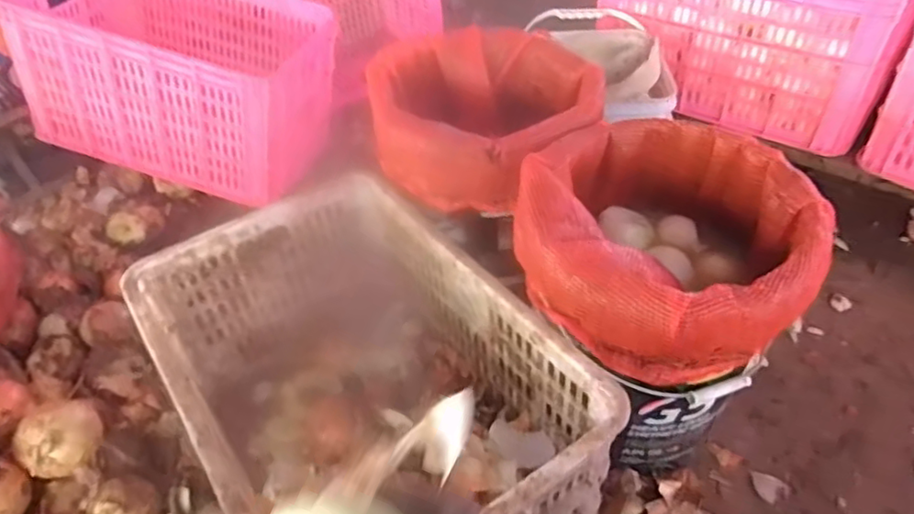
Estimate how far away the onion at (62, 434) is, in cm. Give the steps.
Opposite edges: (12, 439), (102, 439)
Real span ≈ 11.8 cm
Span in pixels = 102 − 12 = 90 px
Focal length ≈ 610 px
Depth = focal length × real span ÷ span in pixels = 610 × 11.8 ÷ 90 = 80.0 cm
